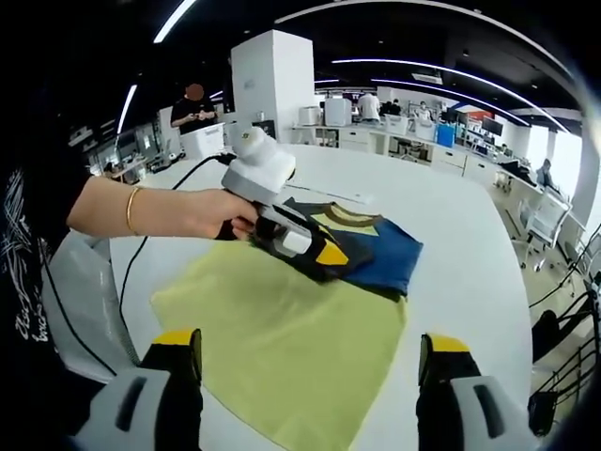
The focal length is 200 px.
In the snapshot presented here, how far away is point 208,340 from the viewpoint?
0.214 m

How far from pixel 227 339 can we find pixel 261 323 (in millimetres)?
51

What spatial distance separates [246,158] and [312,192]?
38.9 centimetres

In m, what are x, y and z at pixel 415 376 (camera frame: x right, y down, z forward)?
(0.124, 0.156, 0.165)

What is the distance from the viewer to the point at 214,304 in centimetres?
26.1

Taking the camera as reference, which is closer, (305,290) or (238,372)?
(238,372)

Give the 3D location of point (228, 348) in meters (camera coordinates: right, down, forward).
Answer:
(-0.101, 0.134, 0.208)

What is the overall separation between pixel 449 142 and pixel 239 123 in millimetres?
2337

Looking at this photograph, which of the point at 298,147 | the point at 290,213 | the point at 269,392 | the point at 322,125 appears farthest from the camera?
the point at 322,125

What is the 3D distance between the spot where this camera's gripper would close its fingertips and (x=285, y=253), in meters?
0.121

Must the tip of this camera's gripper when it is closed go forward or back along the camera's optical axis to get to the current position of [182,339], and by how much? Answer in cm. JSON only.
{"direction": "back", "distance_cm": 4.8}

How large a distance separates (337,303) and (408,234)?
22.0 cm

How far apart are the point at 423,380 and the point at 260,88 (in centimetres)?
324.3

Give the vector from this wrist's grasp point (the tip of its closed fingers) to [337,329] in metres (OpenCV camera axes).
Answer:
(0.025, 0.055, 0.102)

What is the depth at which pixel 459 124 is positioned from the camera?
137.87 inches

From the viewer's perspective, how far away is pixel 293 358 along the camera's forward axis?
0.201 meters

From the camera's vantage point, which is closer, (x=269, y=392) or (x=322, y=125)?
(x=269, y=392)

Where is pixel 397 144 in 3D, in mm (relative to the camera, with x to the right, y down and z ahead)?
(1977, -2165, 3689)

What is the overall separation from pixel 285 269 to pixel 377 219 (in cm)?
23.1

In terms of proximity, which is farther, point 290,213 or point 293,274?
point 293,274

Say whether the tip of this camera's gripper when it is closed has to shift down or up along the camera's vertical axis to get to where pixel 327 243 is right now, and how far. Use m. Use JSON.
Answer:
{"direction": "up", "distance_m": 0.052}

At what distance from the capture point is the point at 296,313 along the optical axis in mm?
251

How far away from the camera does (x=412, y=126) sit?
1.873m

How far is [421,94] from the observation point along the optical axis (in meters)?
4.259

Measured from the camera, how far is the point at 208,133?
1.188 meters

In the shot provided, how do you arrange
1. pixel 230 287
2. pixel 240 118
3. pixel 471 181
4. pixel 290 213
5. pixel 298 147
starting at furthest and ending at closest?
pixel 240 118, pixel 298 147, pixel 471 181, pixel 230 287, pixel 290 213

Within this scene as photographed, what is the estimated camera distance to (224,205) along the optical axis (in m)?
0.194
